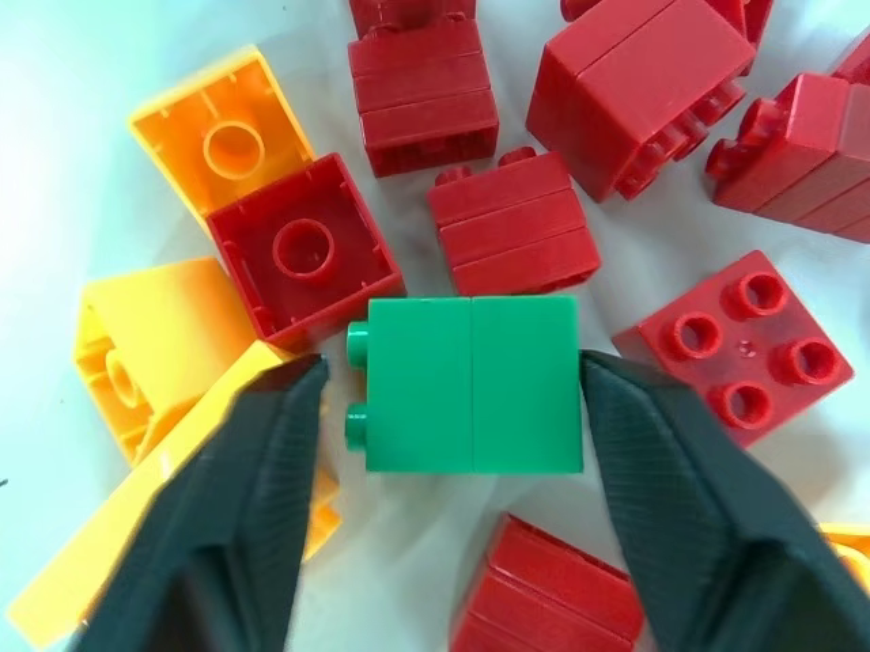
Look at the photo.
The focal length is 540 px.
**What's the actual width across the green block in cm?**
3.9 centimetres.

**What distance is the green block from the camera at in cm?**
9.7 centimetres.

